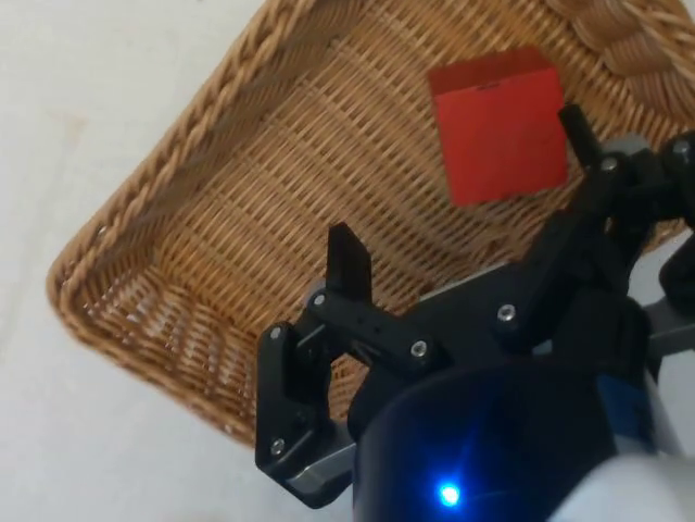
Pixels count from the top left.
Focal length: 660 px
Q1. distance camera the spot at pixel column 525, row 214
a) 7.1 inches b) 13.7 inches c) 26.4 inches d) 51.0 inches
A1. b) 13.7 inches

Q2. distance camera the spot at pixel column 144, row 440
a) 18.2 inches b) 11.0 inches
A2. a) 18.2 inches

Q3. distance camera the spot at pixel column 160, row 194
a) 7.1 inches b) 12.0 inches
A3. b) 12.0 inches

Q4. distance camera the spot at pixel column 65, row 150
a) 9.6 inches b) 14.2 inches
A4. b) 14.2 inches

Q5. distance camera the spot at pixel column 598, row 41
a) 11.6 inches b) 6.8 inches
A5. a) 11.6 inches

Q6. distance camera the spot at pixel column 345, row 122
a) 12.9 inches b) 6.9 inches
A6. a) 12.9 inches

